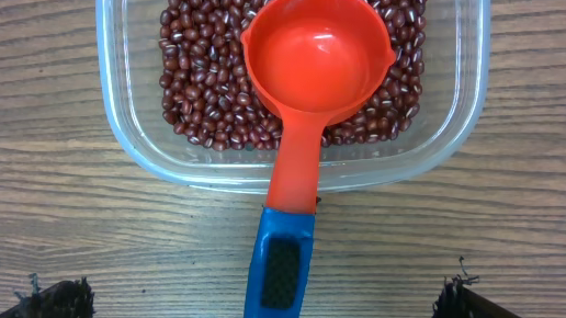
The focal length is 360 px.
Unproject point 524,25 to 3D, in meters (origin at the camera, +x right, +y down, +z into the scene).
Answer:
(0.138, -0.076, 0.211)

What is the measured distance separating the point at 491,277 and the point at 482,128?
0.305 feet

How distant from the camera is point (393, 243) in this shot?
22.5cm

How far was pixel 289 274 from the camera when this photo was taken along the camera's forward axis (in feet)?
0.434

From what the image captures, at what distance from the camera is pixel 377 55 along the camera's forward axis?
0.543 ft

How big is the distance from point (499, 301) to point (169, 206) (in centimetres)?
21.8

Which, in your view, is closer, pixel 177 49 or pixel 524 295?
pixel 177 49

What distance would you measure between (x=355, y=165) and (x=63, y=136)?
191 mm

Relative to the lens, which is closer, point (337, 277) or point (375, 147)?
point (375, 147)

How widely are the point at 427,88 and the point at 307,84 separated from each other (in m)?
0.085

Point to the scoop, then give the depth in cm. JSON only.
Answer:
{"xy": [314, 64], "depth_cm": 17.7}

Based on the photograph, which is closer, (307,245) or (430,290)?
(307,245)

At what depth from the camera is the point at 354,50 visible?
0.573 ft

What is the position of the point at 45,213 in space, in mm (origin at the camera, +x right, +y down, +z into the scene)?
(-161, 37, 231)

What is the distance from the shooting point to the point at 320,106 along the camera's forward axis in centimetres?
16.9

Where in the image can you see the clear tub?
[121,117]

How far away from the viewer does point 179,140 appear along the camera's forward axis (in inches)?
7.82

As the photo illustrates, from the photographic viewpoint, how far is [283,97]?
167 mm

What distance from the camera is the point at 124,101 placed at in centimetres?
15.3
